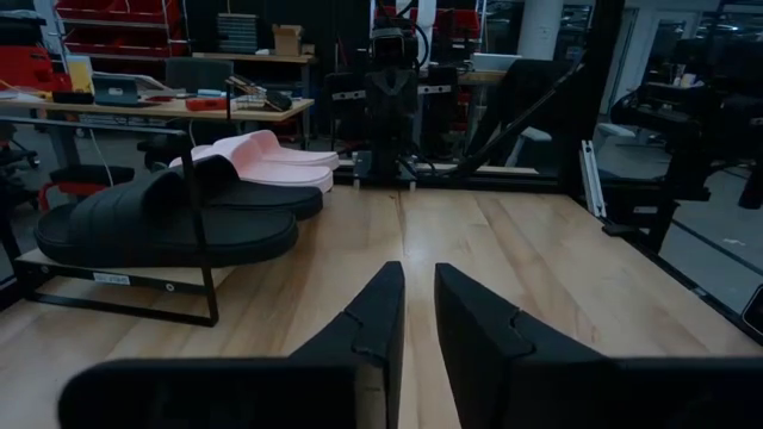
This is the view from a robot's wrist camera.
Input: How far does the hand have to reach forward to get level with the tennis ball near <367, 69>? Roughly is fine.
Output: The camera can't see the tennis ball from here.
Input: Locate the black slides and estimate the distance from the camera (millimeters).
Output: <167, 221>, 376 mm
